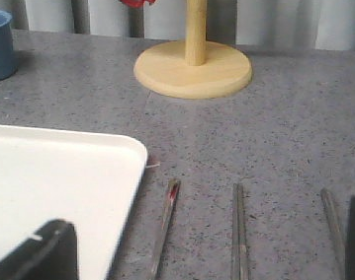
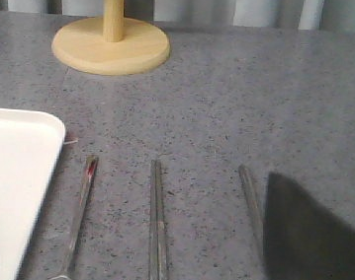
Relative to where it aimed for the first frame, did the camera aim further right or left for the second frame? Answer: right
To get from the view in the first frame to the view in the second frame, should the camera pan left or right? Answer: right
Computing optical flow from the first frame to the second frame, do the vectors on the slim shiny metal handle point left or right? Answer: left
